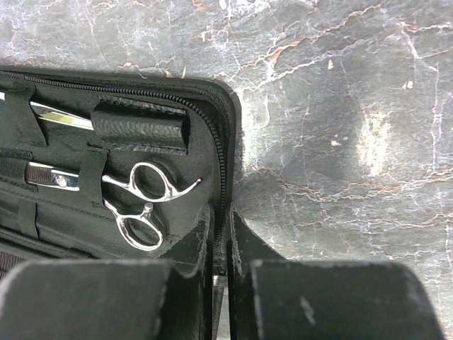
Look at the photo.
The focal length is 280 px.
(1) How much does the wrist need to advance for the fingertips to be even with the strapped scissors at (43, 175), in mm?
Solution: 33 mm
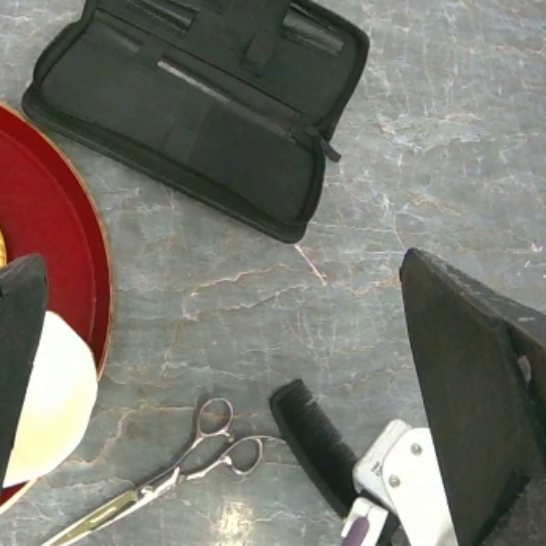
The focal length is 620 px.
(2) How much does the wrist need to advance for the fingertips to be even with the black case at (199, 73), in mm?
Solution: 299 mm
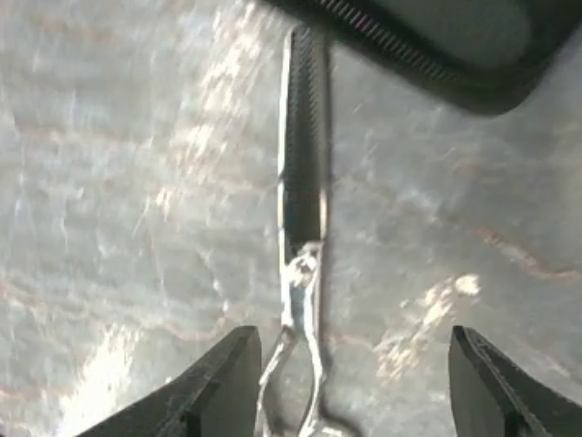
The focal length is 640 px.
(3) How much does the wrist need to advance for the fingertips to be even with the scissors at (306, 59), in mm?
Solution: 75 mm
